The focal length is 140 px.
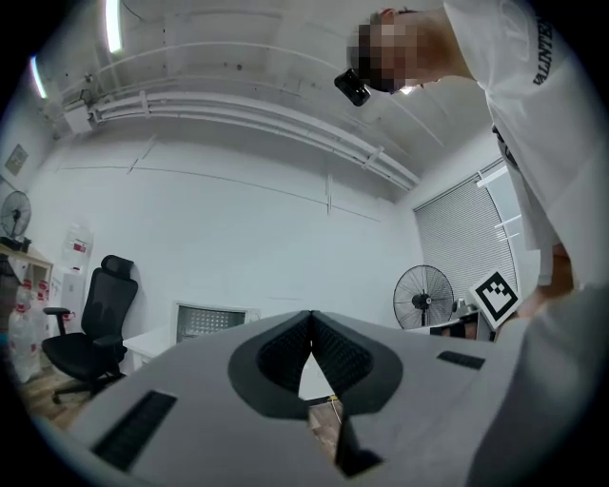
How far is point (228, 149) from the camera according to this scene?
1423mm

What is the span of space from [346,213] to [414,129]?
6.611 feet

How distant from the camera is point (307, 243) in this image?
1389mm

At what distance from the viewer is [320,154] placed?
75.24 inches

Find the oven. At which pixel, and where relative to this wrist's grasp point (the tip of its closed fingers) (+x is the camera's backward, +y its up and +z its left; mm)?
[210, 321], offset (-516, -370, 513)

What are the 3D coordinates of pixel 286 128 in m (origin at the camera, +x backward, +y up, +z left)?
(-1.278, 1.202, 0.199)

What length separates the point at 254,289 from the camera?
1.10 metres

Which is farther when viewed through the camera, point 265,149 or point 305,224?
point 265,149

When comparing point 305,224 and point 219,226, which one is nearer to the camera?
point 219,226

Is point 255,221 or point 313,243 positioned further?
point 313,243

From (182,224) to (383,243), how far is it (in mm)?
2230

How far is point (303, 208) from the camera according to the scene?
4.920 ft

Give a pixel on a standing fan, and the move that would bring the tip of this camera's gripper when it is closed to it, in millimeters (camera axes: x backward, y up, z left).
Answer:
[424,297], offset (-1038, -497, -1186)

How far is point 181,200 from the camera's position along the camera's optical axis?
3.544 ft

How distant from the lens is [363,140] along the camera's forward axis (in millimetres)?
1865

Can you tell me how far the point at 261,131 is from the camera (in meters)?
1.69

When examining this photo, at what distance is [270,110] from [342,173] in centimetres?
123.5

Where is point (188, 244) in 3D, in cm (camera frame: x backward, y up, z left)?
(-101.3, -2.0, 98.2)

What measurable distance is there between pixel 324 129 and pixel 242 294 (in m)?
1.75
